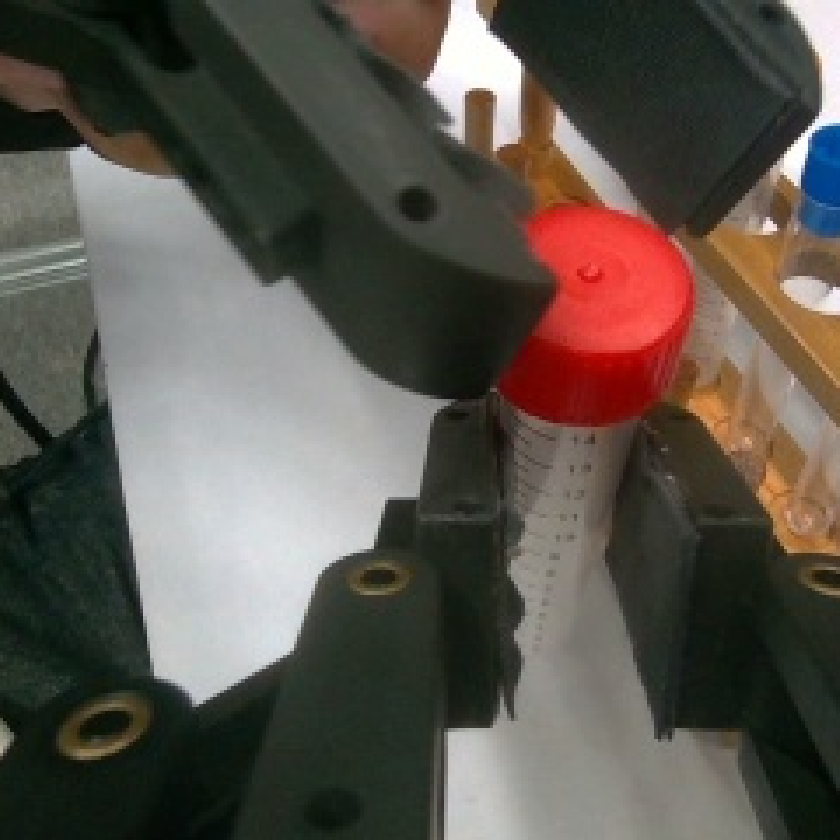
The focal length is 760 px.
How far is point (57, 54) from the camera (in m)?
0.07
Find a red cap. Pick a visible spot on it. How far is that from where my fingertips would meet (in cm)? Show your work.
Where the fingertips would meet: at (545, 463), depth: about 11.2 cm
Red cap: at (593, 372), depth: about 5.9 cm
Ahead = object depth - fingertip depth = 5.9 - 11.2 = -5.3 cm
Right of the fingertips: about 0.0 cm
Down from the fingertips: about -1.0 cm
Total distance = sqrt(ahead^2 + right^2 + down^2) = sqrt((-5.3)^2 + 0.0^2 + (-1.0)^2) = 5.4 cm
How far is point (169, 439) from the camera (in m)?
0.26
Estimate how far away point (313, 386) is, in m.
0.27
